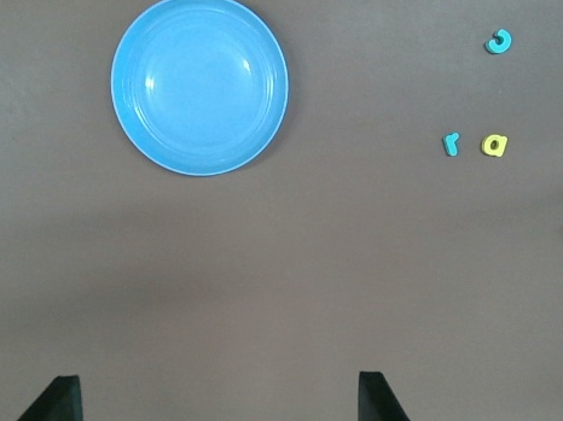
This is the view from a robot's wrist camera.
Next, the distance between the surface at column 71, row 407 and the surface at column 562, row 168.

60.7 cm

Estimate the depth separation of the surface at column 423, row 345 relative to the surface at column 71, row 407.

48.6 cm

What depth does the camera see the surface at column 553, row 364 at?

64.2 cm

Tell me how far into the scene the surface at column 408, row 321 sits, measured from the camera.

61.7 cm

From the camera, how far is the surface at column 562, row 168?

58.1 cm

